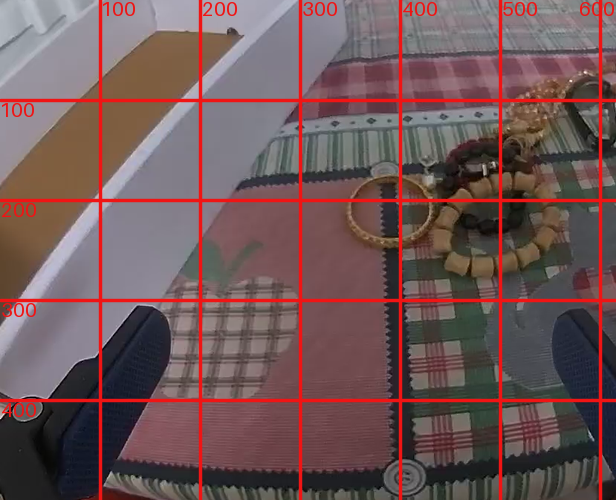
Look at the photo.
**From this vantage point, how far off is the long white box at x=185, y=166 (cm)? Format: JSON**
{"value_cm": 30.9}

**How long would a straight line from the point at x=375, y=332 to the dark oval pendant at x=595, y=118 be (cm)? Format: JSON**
{"value_cm": 28.4}

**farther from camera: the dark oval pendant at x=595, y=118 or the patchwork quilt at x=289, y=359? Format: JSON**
{"value": "dark oval pendant"}

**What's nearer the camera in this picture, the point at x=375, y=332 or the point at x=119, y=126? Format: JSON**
{"value": "point at x=375, y=332"}

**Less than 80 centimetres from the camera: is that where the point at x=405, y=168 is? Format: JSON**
{"value": true}

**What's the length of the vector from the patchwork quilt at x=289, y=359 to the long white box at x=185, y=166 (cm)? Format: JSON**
{"value_cm": 14.7}

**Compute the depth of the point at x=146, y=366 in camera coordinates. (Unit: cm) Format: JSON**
{"value_cm": 9.9}

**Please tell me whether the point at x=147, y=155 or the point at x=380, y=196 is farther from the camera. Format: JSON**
{"value": "point at x=380, y=196"}

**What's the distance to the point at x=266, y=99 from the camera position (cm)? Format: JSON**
{"value_cm": 37.4}

